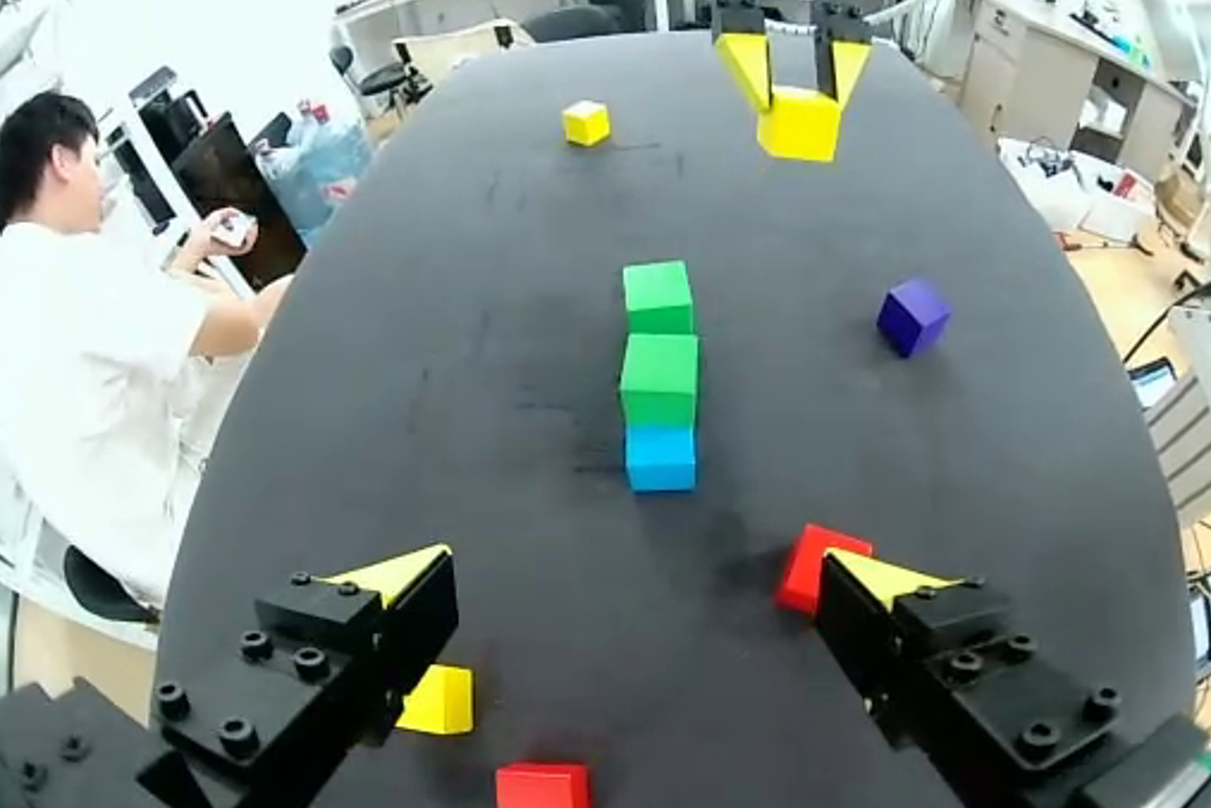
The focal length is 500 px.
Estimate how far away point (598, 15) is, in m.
1.36
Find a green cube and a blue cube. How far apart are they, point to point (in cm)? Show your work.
Green cube: at (662, 359), depth ≈ 21.2 cm
Blue cube: at (662, 455), depth ≈ 21.8 cm
Offset across the image ≈ 4.2 cm
Depth offset = 21.8 - 21.2 = 0.6 cm
Distance = √(offset across the image² + depth offset²) = √(4.2² + 0.6²) = 4.2 cm
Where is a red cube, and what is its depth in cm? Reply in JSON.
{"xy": [541, 797], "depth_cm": 13.7}
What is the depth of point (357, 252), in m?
0.38
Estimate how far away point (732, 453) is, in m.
0.25
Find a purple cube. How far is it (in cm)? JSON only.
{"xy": [911, 319], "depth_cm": 24.9}
